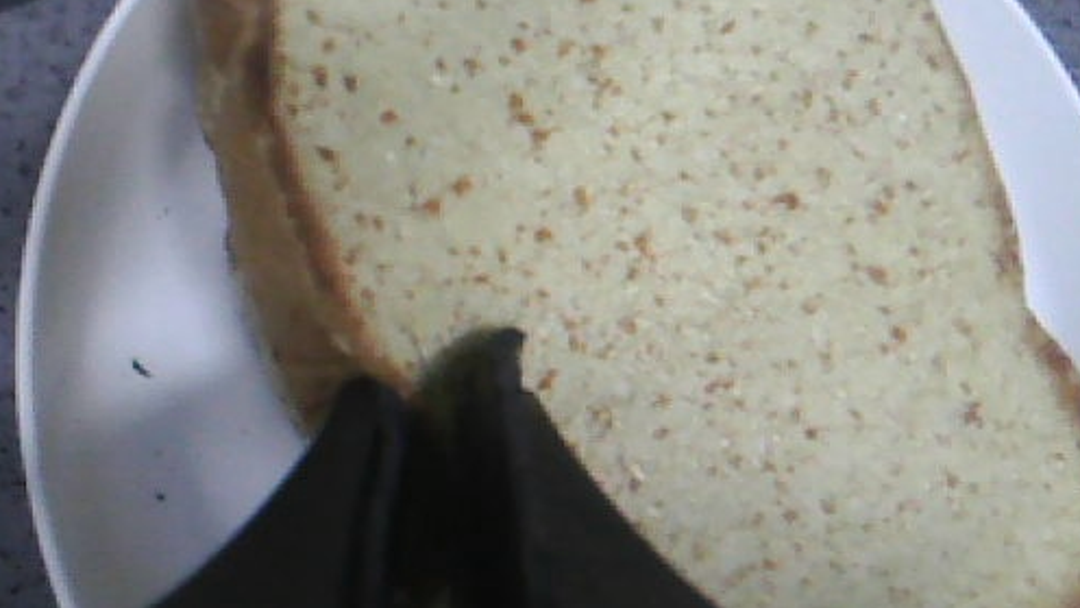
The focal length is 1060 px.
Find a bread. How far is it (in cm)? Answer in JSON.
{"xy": [573, 64], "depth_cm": 13.7}
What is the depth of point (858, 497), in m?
0.137
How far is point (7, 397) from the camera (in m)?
0.146
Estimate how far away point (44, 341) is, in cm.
13.1
